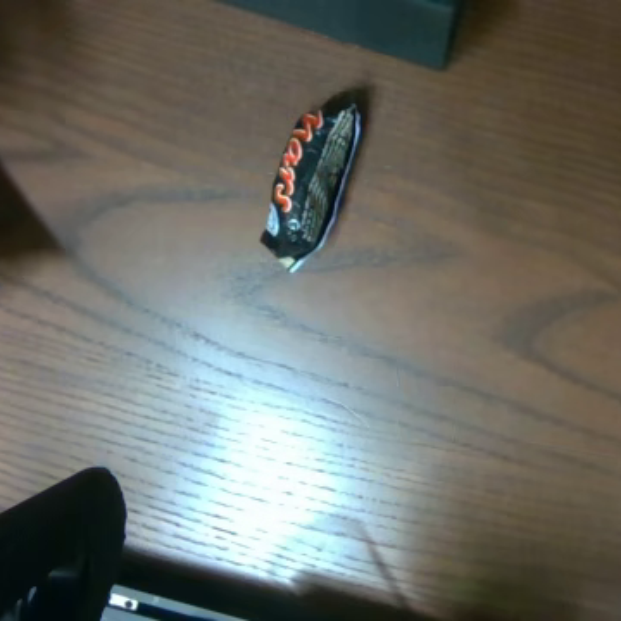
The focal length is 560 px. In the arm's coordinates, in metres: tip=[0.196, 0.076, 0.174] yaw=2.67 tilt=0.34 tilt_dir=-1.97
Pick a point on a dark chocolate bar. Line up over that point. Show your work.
Dark chocolate bar: pixel (318, 157)
Spot straight below the gripper: (402, 344)
Gap right in the picture ≈ -0.038 m
Gap up in the picture ≈ 0.087 m
Picture right, in the arm's axes = (cos(yaw), sin(yaw)) = (cos(2.67), sin(2.67)) = (-0.891, 0.454)
Picture up, in the arm's axes = (-sin(yaw), cos(yaw)) = (-0.454, -0.891)
Move = gap right × picture right + gap up × picture up = -0.038 × (-0.891, 0.454) + 0.087 × (-0.454, -0.891) = (-0.006, -0.095) m
New position = tip + move = (0.196, 0.076) + (-0.006, -0.095) = (0.190, -0.019) m
Length of the move = √((-0.006)² + (-0.095)²) = 0.095 m
Lined up to begin with (within 0.02 m)? 0.095 ≥ 0.02, so no
